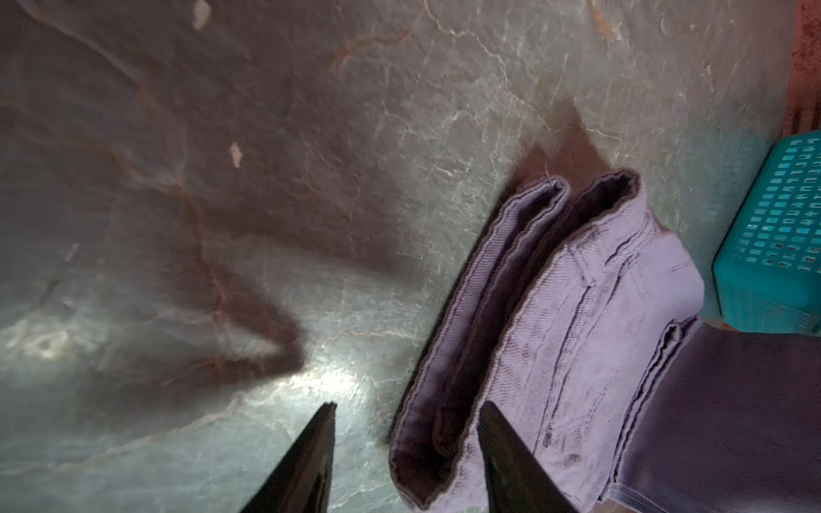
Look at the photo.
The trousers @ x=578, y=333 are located 117 millimeters from the end effector's fingertips.
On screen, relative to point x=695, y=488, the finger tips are higher.
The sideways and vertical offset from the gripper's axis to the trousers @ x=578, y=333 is 96 millimeters right and 22 millimeters down.
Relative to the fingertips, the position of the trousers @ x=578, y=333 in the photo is higher.
